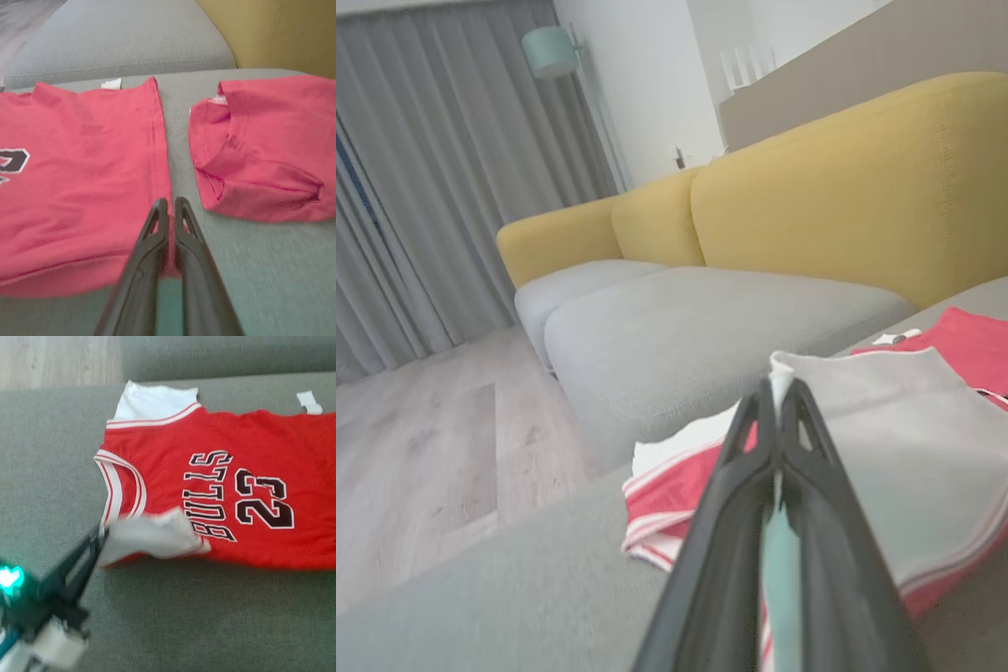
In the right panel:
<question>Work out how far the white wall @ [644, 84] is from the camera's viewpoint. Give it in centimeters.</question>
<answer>245.2 cm</answer>
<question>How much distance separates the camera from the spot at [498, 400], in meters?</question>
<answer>2.021 m</answer>
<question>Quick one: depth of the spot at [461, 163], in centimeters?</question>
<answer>338.3 cm</answer>
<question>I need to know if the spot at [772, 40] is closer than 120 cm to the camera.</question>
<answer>nope</answer>
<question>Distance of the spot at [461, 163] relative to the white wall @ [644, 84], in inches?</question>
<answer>60.9 in</answer>
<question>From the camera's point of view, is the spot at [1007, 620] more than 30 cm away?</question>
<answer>nope</answer>
